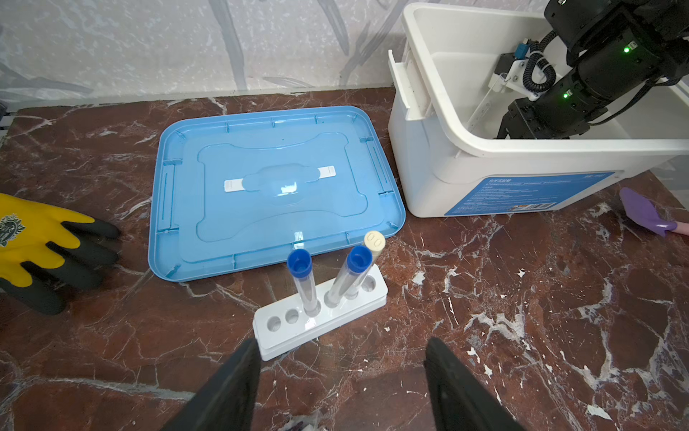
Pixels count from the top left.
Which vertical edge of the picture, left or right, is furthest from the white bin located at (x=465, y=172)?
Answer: Left
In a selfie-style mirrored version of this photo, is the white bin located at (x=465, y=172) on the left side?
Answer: Yes
